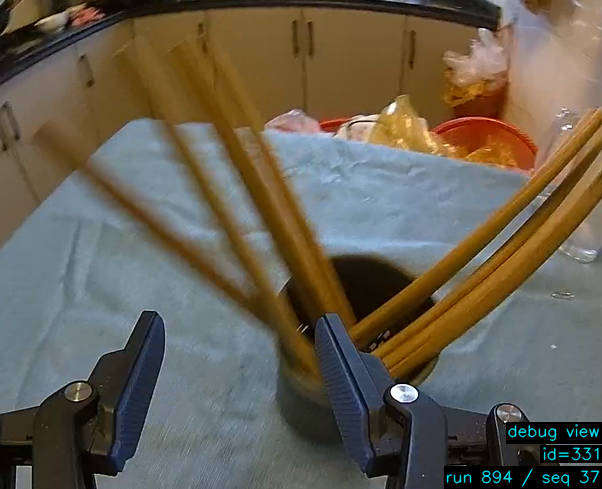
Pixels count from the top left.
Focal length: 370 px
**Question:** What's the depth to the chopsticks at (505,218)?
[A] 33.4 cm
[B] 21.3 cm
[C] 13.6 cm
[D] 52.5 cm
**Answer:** C

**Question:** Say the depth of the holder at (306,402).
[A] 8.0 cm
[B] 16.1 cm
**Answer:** B

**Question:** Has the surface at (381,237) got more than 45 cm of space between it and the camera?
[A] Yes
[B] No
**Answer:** B

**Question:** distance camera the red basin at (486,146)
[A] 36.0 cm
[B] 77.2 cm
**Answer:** B

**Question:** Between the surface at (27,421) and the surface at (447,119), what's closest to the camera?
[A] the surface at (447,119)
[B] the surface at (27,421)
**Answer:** B

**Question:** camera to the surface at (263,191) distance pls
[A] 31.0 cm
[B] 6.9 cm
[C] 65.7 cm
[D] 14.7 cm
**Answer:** D

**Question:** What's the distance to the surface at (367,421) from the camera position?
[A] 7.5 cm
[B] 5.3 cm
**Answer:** A

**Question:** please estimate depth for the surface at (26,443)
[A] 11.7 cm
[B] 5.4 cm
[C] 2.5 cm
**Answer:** B

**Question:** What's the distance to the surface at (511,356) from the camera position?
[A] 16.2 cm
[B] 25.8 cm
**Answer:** B

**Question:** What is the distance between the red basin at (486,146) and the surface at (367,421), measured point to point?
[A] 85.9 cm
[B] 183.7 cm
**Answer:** A

